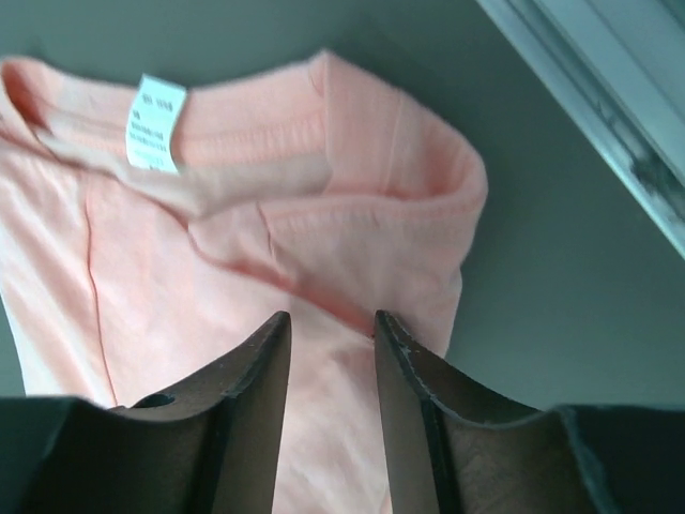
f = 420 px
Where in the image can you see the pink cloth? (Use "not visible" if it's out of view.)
(214, 268)
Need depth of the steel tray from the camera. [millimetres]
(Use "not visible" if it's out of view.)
not visible
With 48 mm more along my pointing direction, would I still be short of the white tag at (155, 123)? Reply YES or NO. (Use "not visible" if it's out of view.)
YES.
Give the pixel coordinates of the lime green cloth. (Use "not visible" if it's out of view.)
not visible
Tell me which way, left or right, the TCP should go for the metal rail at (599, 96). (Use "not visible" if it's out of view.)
I'm going with right.
